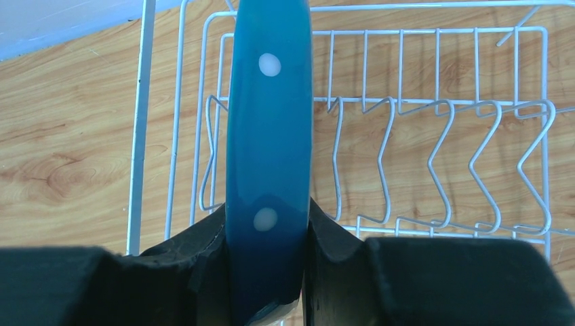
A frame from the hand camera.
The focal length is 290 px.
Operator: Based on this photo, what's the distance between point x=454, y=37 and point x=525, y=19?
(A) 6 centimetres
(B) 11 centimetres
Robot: A
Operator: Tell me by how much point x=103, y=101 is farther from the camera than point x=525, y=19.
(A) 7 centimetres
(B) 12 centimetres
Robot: A
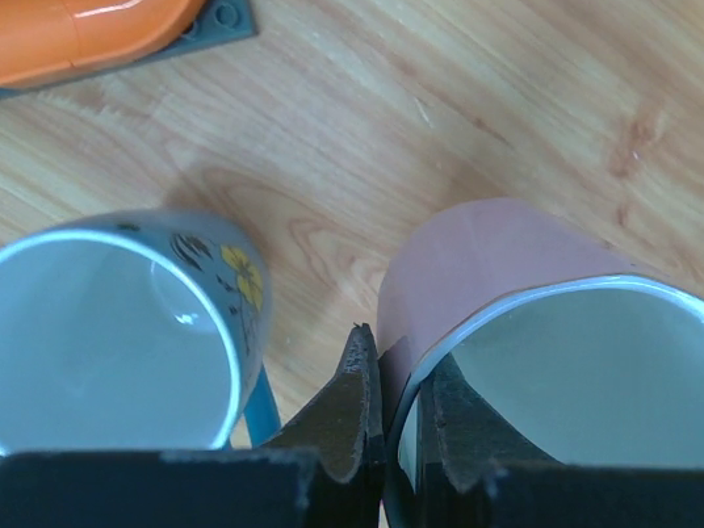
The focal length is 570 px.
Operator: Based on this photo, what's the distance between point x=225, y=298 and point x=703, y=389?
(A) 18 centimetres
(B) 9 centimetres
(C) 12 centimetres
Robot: C
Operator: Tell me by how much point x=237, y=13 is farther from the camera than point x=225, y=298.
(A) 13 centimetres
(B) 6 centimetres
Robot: B
